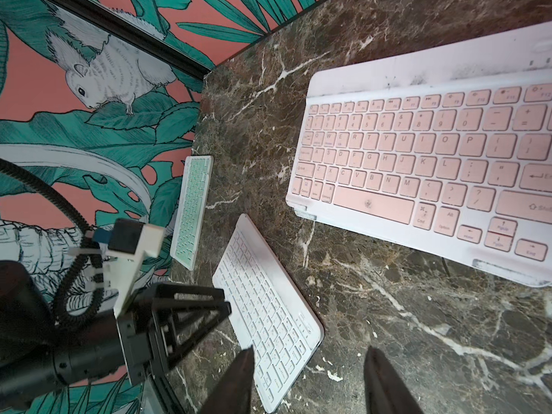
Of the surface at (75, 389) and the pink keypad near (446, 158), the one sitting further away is the surface at (75, 389).
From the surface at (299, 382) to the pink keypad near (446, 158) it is 29 centimetres.
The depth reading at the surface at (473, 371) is 18 centimetres.
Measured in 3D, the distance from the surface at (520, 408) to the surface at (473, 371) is 3 centimetres.
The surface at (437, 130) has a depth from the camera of 18 centimetres.
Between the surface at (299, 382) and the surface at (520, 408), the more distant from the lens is the surface at (299, 382).
